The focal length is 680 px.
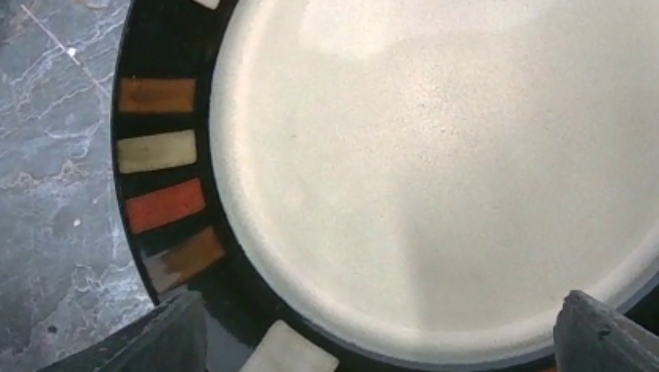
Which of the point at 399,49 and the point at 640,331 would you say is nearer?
the point at 640,331

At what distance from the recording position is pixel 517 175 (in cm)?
19.8

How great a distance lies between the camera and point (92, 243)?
27.1 centimetres

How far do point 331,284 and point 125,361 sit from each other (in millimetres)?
118

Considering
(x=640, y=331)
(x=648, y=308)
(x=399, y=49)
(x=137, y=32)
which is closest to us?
(x=640, y=331)

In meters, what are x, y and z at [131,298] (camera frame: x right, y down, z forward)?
(-0.073, 0.043, 0.260)

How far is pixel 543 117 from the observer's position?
197 mm

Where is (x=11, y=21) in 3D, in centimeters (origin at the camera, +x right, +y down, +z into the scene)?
(-13.2, -6.9, 30.2)

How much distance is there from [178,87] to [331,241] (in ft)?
0.246

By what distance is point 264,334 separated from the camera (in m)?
0.214

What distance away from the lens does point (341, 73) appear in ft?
0.739

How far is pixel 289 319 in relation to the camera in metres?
0.217

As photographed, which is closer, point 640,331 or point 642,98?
point 640,331

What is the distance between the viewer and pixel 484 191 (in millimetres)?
202

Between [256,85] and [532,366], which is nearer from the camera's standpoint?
[532,366]

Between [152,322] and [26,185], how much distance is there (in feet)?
0.626

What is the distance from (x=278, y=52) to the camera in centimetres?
23.5

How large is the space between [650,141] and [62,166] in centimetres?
21.8

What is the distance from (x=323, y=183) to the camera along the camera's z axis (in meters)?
0.224

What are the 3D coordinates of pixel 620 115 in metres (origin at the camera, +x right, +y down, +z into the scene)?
(0.082, -0.020, 0.188)

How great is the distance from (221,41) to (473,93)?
0.291 ft

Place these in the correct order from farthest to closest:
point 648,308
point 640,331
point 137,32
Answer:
point 137,32
point 648,308
point 640,331

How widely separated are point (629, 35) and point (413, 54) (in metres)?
0.064
